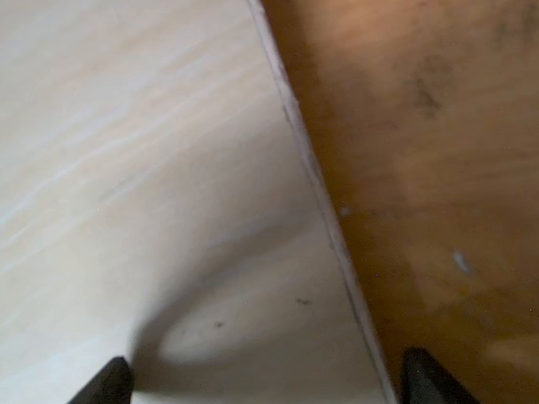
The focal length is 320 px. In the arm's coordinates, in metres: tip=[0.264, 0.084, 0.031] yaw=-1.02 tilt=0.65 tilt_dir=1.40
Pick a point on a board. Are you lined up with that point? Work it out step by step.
Board: at (15, 150)
Where the gripper would land if lowered straight down: (271, 376)
Offset right in the picture: about -0.076 m
Offset up in the picture: about 0.061 m
Picture right, in the arm's axes = (cos(yaw), sin(yaw)) = (cos(-1.02), sin(-1.02)) = (0.523, -0.852)
Picture up, in the arm's axes = (-sin(yaw), cos(yaw)) = (0.852, 0.523)
Move = offset right * picture right + offset up * picture up = -0.076 * (0.523, -0.852) + 0.061 * (0.852, 0.523) = (0.012, 0.097) m
Goal = tip + move = (0.264, 0.084) + (0.012, 0.097) = (0.276, 0.181) m
Length of the move = sqrt(0.012^2 + 0.097^2) = 0.098 m
Lined up (within 0.02 m)? 0.098 >= 0.02, so no
